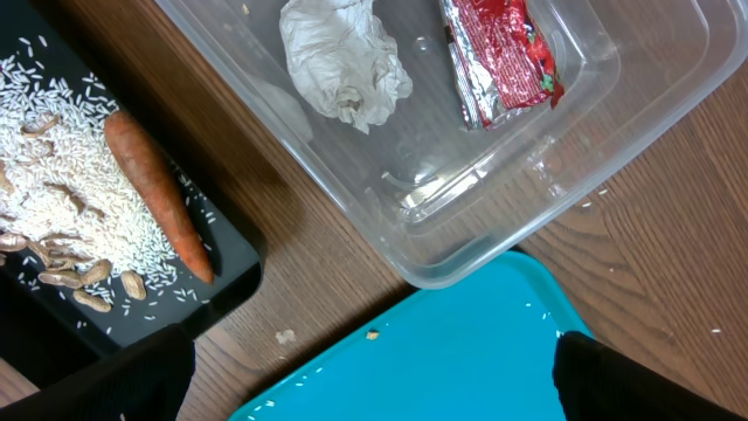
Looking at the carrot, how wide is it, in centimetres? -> 2.1
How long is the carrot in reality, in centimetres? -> 12.4
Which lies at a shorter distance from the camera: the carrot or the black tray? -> carrot
